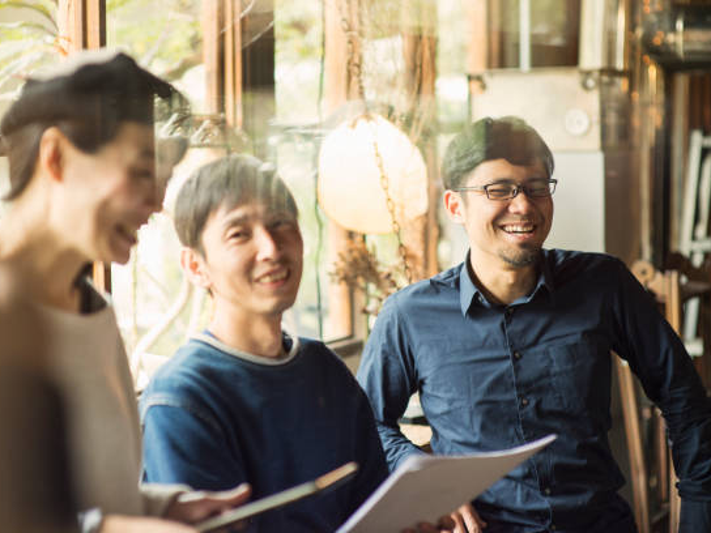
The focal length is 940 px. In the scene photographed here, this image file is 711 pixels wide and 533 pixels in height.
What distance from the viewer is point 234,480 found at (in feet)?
3.42

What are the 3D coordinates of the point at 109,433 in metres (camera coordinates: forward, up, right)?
(0.87, -0.15, -0.23)

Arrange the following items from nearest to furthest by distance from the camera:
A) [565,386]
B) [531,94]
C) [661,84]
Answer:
1. [565,386]
2. [531,94]
3. [661,84]

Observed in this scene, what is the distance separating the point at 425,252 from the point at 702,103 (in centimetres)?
389

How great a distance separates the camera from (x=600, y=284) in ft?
5.09

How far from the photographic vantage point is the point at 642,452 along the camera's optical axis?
2126 millimetres

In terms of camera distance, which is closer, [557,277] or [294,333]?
[294,333]

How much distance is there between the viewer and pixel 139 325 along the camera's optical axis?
1.11 meters

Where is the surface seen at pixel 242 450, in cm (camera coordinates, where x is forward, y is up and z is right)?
(107, -21, -13)

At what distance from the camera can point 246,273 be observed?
1.07 m

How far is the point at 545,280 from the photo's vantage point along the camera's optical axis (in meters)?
1.51

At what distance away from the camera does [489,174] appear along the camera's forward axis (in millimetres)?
1467

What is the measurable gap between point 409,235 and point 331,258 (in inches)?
9.8

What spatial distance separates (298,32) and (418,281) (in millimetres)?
464

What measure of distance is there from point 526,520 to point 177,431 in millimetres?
719

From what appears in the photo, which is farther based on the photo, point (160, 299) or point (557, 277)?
point (557, 277)

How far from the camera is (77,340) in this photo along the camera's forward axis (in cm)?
85

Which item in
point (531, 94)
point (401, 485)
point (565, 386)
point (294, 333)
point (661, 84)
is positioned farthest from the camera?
point (661, 84)

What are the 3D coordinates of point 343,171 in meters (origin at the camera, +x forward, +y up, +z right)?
(1.58, 0.16, -0.02)

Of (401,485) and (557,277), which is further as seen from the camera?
(557,277)

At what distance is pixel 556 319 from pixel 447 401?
0.22 m

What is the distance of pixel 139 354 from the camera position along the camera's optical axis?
3.61 ft

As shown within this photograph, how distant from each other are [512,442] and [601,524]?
0.68ft
